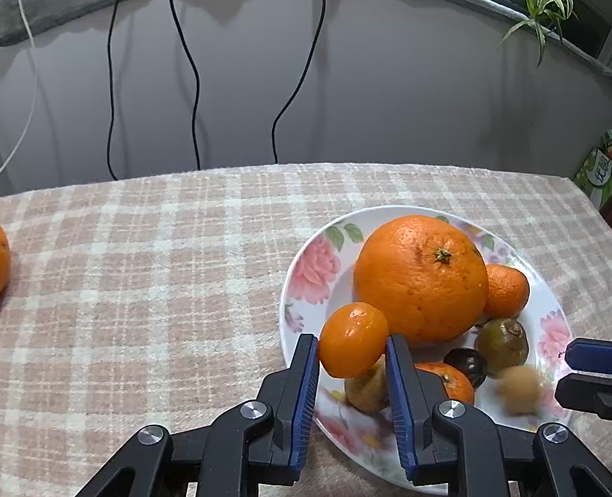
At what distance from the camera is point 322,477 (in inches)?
5.27

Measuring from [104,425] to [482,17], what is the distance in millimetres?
591

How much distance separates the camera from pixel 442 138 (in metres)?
0.528

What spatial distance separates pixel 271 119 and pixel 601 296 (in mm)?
448

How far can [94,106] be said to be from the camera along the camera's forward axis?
0.358 metres

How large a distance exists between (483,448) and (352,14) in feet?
1.458

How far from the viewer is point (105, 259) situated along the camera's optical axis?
7.99 inches

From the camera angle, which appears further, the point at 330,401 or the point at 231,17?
the point at 231,17

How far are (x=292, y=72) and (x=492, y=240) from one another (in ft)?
1.067

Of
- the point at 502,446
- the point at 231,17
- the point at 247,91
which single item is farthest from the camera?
the point at 247,91

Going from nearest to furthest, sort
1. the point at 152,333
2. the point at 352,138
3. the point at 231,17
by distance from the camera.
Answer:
the point at 152,333, the point at 231,17, the point at 352,138

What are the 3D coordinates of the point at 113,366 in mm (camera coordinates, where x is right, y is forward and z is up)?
(-107, 158, -62)

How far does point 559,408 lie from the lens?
0.133 metres

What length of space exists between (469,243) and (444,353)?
0.219 ft

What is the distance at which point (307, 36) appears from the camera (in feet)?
1.205

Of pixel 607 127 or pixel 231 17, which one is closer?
pixel 231 17

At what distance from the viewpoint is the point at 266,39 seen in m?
0.361

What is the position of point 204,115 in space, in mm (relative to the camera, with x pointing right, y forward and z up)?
(-138, 419, 174)

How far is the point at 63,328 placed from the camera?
0.165 meters

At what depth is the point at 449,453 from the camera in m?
0.063

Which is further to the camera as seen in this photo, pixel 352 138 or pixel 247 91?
pixel 352 138

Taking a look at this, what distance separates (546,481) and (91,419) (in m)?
0.189

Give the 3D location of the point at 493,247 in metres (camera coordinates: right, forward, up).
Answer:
(0.130, 0.214, 0.001)
